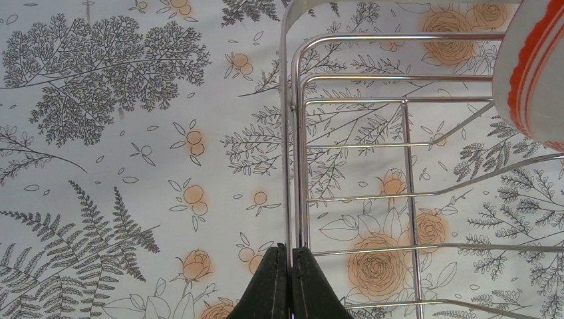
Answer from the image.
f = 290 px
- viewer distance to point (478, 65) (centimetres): 21.0
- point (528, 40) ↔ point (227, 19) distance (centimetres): 16.9
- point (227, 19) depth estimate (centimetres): 19.9
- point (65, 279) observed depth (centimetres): 17.4
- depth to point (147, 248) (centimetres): 17.9
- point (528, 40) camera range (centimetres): 9.6
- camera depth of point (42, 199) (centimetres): 17.8
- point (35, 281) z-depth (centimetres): 17.3
